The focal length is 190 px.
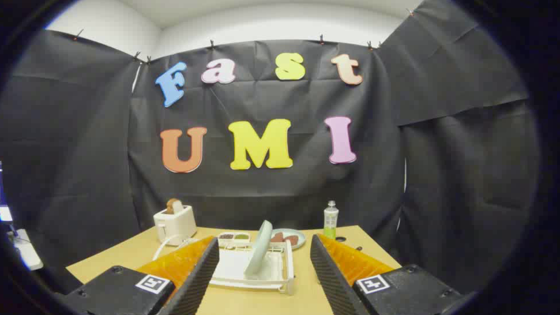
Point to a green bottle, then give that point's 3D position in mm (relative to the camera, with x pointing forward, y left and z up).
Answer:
(331, 220), at (685, -211, -283)

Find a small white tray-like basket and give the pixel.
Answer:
[234,238]

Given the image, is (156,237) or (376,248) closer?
(376,248)

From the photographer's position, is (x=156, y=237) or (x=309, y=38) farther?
(x=309, y=38)

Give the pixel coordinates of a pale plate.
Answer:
(259, 248)

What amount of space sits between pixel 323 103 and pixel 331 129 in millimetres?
182

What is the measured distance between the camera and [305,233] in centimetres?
80.2

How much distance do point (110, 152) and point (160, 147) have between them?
350 mm

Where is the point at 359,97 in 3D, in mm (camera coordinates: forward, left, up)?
(1003, -484, 422)

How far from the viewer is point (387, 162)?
0.962 meters

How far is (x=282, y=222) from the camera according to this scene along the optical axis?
95.5cm

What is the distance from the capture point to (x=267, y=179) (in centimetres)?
97.8

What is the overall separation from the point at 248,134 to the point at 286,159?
0.862 feet

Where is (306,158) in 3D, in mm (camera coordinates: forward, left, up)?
(988, -142, -8)

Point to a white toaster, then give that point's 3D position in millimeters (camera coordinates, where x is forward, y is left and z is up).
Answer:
[175, 223], at (605, 412, -297)

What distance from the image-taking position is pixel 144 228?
35.04 inches

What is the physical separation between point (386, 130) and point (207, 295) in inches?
47.75

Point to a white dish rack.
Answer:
(285, 276)

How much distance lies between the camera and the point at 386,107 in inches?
39.03

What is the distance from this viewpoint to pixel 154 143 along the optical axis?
94.9cm

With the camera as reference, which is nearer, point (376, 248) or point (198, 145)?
point (376, 248)

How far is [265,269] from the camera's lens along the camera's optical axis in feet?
1.614
